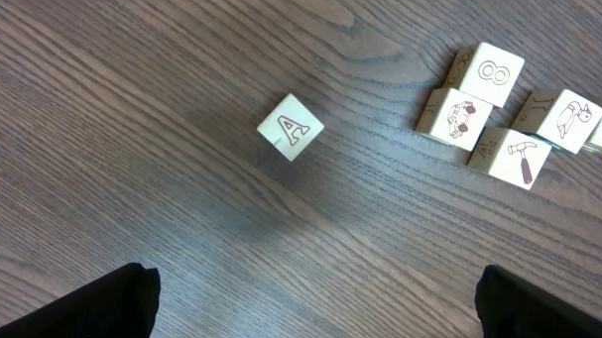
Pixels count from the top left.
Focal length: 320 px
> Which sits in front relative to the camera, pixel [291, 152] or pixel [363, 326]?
Comparing pixel [291, 152] and pixel [363, 326], the smaller distance from the camera belongs to pixel [291, 152].
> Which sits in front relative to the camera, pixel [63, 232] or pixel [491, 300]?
Comparing pixel [63, 232] and pixel [491, 300], the smaller distance from the camera belongs to pixel [491, 300].
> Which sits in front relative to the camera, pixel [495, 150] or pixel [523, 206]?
Comparing pixel [495, 150] and pixel [523, 206], the smaller distance from the camera belongs to pixel [495, 150].
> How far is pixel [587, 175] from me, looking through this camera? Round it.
As far as I can tell, pixel [587, 175] is 9 inches from the camera.
